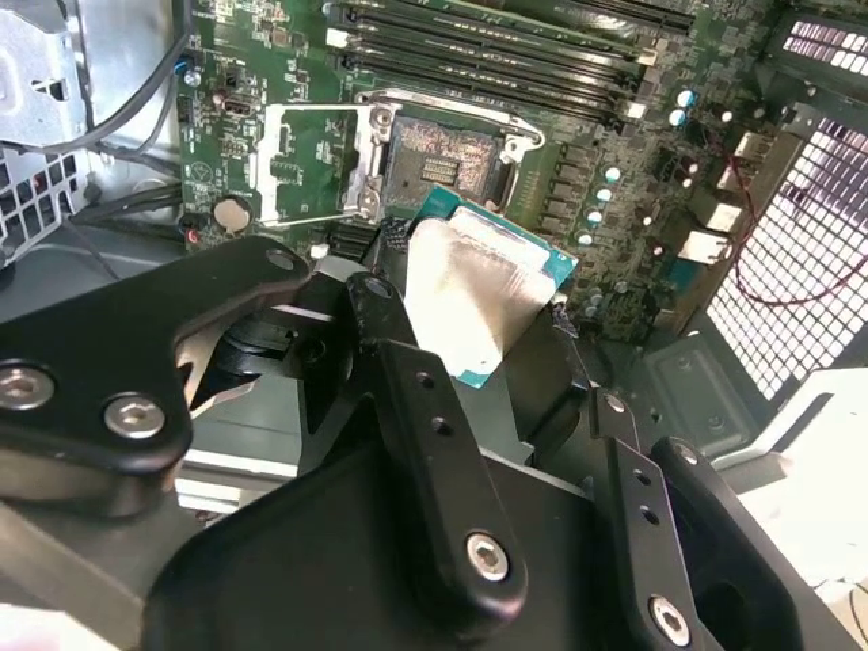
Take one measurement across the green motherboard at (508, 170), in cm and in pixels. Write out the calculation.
Actual span: about 29.7 cm
Edges: (183, 170), (723, 170)
Span in the image = 723 - 183 = 540 px
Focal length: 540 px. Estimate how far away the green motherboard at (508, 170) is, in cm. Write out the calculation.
Distance = focal length * actual span / span in the image = 540 * 29.7 / 540 = 29.7 cm
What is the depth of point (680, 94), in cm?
26.6
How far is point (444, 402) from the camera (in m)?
0.082
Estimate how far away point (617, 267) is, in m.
0.332
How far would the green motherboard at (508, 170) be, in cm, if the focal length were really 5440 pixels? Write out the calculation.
Distance = focal length * actual span / span in the image = 5440 * 29.7 / 540 = 299.2 cm
